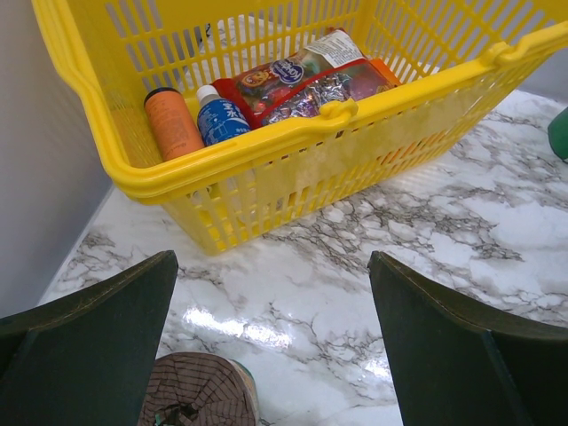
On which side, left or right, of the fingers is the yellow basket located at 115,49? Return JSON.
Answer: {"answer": "left"}
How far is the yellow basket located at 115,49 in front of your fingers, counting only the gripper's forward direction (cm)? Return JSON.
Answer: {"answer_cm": 33.3}
